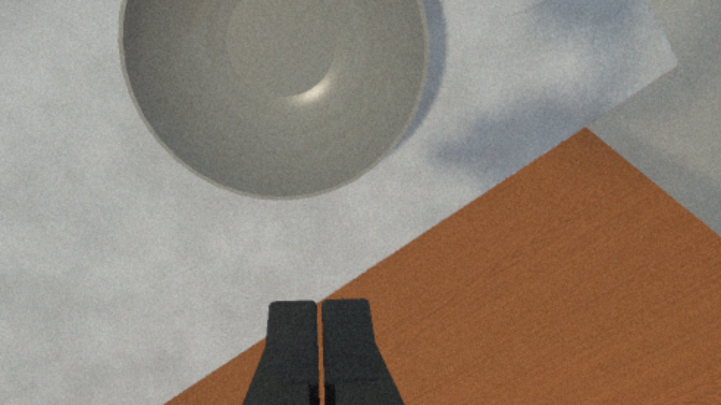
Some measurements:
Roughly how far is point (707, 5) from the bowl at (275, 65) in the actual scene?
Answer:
approximately 1325 mm
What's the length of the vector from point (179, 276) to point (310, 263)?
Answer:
approximately 118 mm
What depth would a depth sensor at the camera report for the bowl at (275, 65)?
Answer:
approximately 400 mm
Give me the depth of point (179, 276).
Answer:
approximately 483 mm
